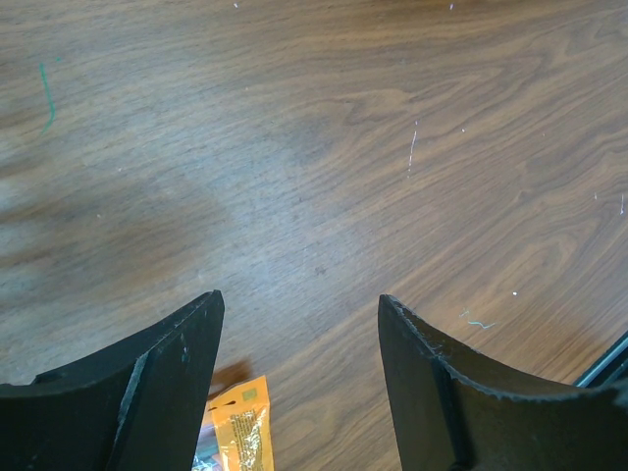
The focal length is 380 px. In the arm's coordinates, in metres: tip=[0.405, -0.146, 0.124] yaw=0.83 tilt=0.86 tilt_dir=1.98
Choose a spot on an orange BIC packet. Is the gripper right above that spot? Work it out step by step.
Orange BIC packet: pixel (238, 414)
Where the gripper would land: (232, 263)
Error right in the image ≈ 0.000 m
Error up in the image ≈ -0.096 m
Image right, in the arm's axes = (cos(yaw), sin(yaw)) = (cos(0.83), sin(0.83)) = (0.675, 0.738)
Image up, in the arm's axes = (-sin(yaw), cos(yaw)) = (-0.738, 0.675)
Move = error right × image right + error up × image up = 0.000 × (0.675, 0.738) + (-0.096) × (-0.738, 0.675) = (0.071, -0.065) m
Target = tip + move = (0.405, -0.146) + (0.071, -0.065) = (0.476, -0.211) m
Length of the move = √(0.071² + (-0.065)²) = 0.096 m
Lined up (within 0.02 m)? 0.096 ≥ 0.02, so no
